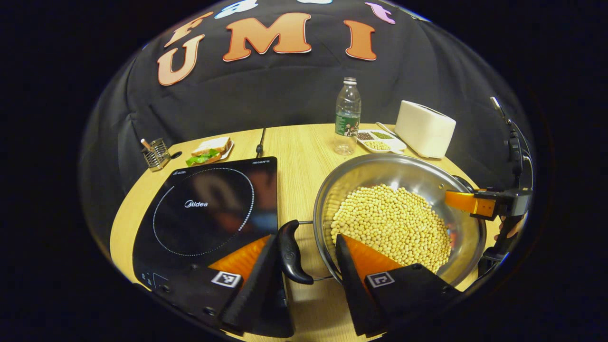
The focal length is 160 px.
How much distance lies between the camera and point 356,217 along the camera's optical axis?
21.2 cm

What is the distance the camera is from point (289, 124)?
66.4 centimetres

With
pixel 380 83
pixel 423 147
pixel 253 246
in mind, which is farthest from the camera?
pixel 380 83

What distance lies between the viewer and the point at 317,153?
413 millimetres

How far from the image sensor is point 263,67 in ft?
1.507

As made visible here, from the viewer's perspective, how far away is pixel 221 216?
0.180 meters

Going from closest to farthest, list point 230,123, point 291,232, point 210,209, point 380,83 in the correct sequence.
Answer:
point 291,232 < point 210,209 < point 380,83 < point 230,123

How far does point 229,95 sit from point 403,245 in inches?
30.07

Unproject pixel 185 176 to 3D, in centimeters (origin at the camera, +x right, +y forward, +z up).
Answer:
(-25.3, 25.4, -1.1)

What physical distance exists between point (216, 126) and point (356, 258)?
752mm

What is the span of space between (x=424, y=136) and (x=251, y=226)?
50.4 centimetres

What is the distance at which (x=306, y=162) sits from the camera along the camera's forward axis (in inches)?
14.83

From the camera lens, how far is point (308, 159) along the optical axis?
38.8cm

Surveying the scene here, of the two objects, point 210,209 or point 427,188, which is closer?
point 210,209

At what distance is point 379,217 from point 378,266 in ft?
0.492

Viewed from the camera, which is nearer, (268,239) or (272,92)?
(268,239)

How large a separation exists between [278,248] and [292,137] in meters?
0.440

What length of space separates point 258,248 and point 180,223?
153 millimetres

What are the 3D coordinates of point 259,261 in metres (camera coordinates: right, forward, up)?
(-0.032, 0.090, -0.075)

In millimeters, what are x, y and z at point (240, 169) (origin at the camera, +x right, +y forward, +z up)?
(-120, 273, 7)

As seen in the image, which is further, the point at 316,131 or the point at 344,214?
the point at 316,131

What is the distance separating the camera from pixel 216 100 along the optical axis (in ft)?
1.700

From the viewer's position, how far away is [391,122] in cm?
64.2
